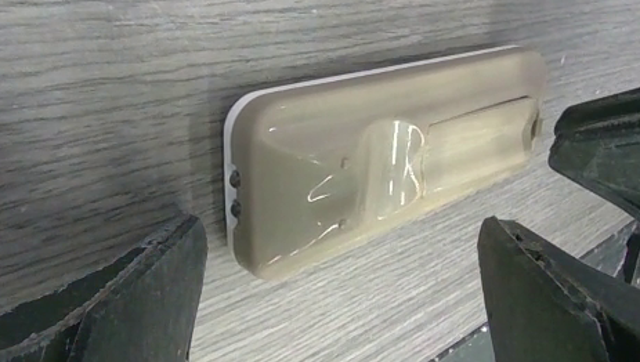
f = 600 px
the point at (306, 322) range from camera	8 in
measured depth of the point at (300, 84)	6 in
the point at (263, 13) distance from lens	6 in
